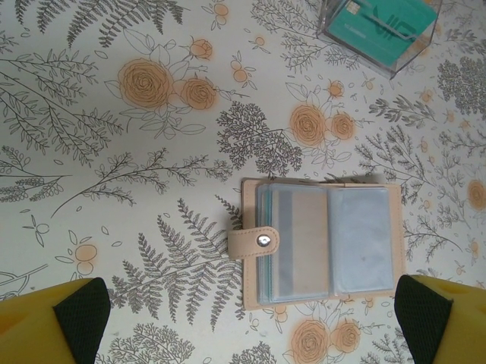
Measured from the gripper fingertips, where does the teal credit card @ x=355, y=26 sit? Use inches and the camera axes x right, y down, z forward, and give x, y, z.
(4.2, -7.4, 7.7)
